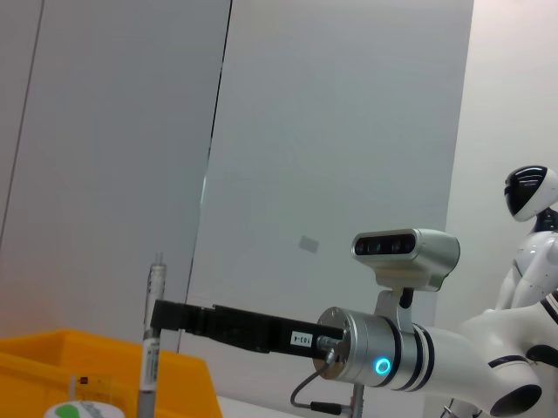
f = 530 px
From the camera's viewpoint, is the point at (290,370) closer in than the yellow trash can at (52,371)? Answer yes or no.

no

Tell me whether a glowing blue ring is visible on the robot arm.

Yes, it is visible.

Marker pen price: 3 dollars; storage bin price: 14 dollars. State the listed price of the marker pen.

The marker pen is listed at 3 dollars.

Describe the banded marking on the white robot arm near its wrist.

The white arm has dark stripes running around it near the wrist.

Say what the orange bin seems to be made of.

The orange bin seems to be made of plastic.

